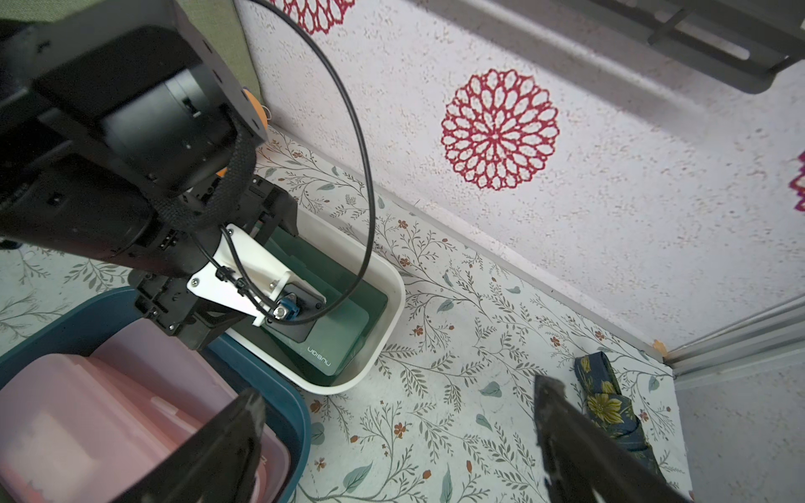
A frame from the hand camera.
1. How far are the tips of the gripper jaws from the blue bin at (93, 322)?
[A] 0.839 meters
[B] 0.338 meters
[C] 0.214 meters
[D] 0.532 meters
[B]
